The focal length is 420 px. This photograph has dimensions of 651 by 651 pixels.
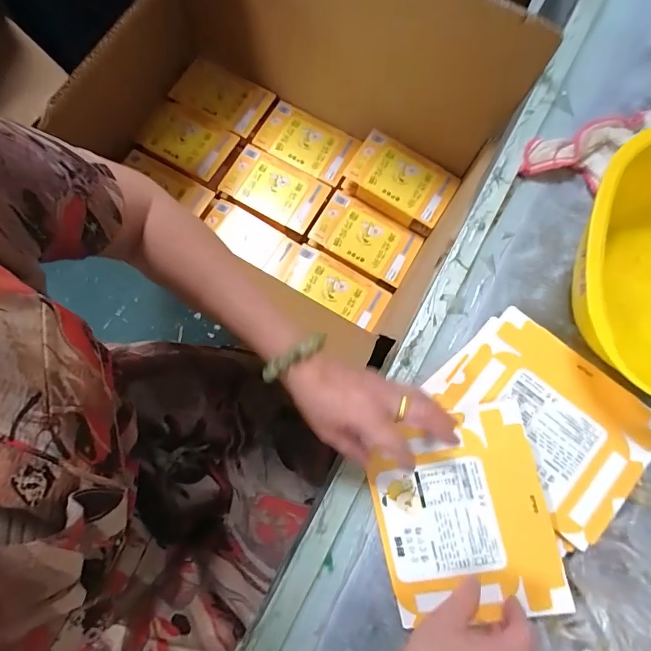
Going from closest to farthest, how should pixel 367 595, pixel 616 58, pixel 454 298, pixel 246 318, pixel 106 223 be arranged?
pixel 106 223 < pixel 246 318 < pixel 367 595 < pixel 454 298 < pixel 616 58

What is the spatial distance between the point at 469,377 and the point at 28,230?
13.87 inches

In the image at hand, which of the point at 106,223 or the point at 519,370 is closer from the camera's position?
the point at 106,223

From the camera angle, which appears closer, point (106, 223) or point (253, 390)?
point (106, 223)

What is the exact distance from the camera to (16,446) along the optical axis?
0.192 m

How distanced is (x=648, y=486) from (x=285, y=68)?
763 mm

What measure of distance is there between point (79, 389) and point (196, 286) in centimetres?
11.8

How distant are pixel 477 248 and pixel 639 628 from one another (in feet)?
1.102

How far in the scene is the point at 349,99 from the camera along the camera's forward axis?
2.352 ft

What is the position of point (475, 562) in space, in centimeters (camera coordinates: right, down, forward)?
(12.5, 19.8, 35.3)

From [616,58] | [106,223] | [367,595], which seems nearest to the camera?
[106,223]

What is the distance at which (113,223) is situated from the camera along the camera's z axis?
0.914ft

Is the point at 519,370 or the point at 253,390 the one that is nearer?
the point at 519,370

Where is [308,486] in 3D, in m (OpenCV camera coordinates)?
(-0.025, 0.230, 0.592)

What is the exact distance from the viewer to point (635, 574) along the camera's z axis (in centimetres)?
33.0

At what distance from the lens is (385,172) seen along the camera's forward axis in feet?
2.252

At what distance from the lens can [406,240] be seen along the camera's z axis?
0.706m

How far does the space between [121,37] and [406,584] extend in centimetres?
98.3

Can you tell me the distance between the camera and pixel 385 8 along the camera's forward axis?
530 millimetres

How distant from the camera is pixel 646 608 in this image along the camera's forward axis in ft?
1.054

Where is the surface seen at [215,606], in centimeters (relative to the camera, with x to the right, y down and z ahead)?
(-11.3, 28.8, 42.2)

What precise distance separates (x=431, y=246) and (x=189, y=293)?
19.29 inches

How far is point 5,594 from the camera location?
0.161 meters
